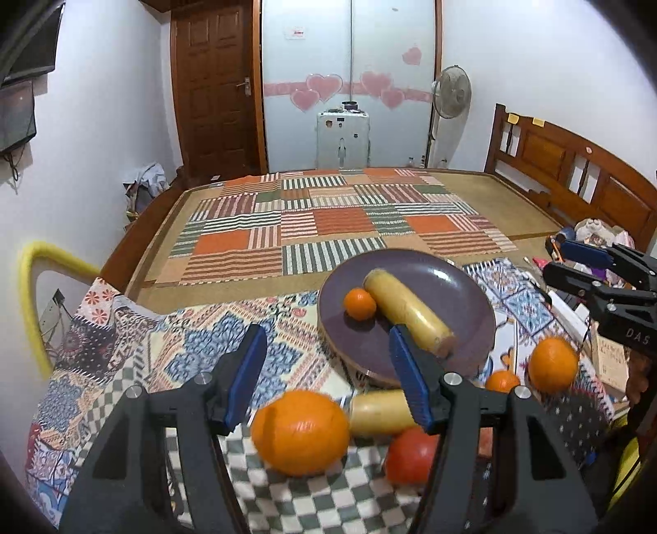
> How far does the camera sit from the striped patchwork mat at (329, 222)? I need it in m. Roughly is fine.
0.81 meters
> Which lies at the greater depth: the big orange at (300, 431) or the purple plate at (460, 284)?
the purple plate
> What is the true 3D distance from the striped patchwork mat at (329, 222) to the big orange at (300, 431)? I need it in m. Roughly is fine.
0.72 meters
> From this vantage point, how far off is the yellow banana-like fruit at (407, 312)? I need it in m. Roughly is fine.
0.22 meters
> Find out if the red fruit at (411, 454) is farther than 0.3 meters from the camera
no
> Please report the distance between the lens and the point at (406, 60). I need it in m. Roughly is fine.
1.52 meters
